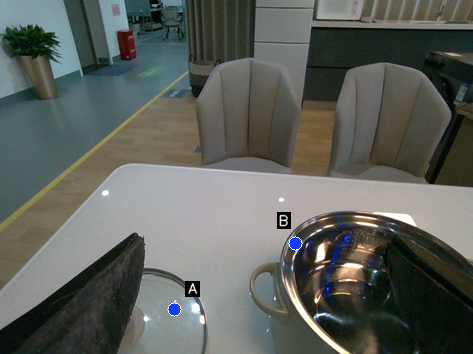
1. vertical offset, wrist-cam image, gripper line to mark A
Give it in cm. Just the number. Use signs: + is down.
33.4
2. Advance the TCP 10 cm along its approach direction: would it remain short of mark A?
Yep.
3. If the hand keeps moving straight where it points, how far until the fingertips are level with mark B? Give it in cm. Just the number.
22.1
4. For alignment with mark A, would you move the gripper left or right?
left
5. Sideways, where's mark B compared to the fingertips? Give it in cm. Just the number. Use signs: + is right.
7.1
